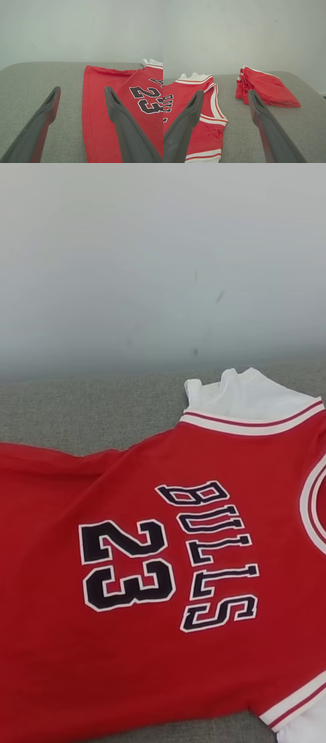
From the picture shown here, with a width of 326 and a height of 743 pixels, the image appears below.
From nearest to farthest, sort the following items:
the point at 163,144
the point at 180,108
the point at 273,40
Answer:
the point at 163,144 < the point at 180,108 < the point at 273,40

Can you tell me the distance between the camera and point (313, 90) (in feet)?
1.409

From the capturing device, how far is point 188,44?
1.738 ft

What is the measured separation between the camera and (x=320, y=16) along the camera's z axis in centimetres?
57.9

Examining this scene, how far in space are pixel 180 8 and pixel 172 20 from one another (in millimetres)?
68

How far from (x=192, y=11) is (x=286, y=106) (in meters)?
0.539

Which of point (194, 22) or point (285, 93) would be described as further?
point (194, 22)

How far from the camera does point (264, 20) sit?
1.777ft

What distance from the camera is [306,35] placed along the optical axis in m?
0.615

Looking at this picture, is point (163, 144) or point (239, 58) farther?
point (239, 58)

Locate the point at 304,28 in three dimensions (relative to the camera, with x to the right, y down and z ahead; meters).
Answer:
(0.301, -0.266, 0.595)

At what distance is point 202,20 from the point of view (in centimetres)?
49.3

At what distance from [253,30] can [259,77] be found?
30.1cm

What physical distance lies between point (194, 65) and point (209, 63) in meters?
0.083

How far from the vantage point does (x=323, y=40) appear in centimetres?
64.6

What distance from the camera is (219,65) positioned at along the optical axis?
24.08 inches

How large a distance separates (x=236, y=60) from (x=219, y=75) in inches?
7.39

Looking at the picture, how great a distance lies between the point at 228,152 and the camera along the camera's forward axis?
8.42 inches

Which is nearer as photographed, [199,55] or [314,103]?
[314,103]

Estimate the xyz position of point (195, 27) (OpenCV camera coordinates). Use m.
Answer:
(-0.230, -0.259, 0.500)

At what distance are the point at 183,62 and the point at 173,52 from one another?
7.0cm

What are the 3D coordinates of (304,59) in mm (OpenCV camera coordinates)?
(340, -124, 683)

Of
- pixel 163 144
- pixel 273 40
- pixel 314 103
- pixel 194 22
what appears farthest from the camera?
pixel 273 40
